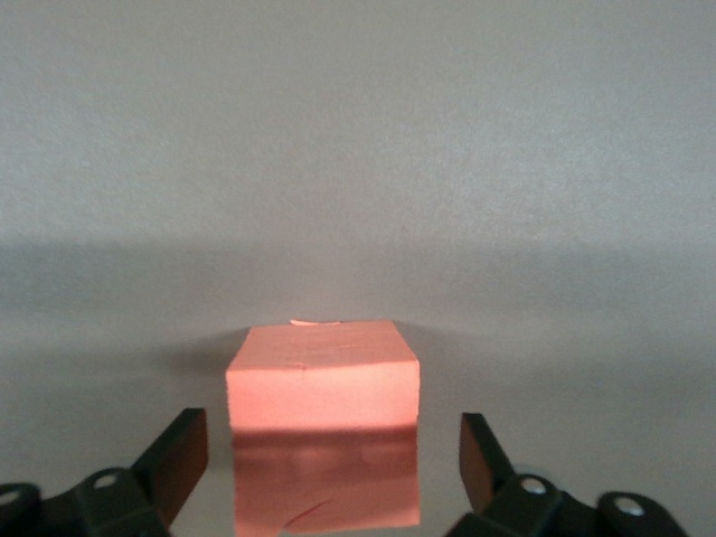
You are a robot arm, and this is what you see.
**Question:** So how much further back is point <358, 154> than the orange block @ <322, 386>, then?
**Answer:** 5.0 centimeters.

